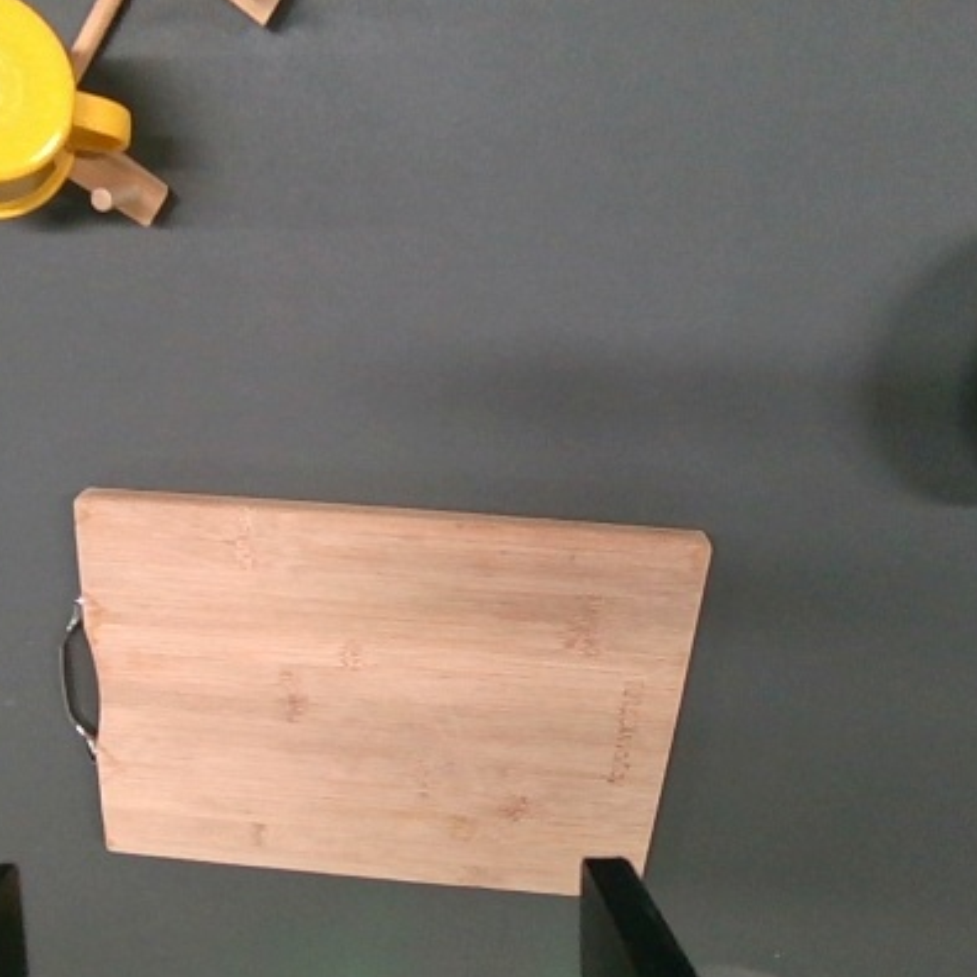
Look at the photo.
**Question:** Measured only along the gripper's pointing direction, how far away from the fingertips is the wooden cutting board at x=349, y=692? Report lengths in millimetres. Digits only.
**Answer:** 365

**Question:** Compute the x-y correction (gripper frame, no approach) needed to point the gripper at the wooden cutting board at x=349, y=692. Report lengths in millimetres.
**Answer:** right 1, down 43

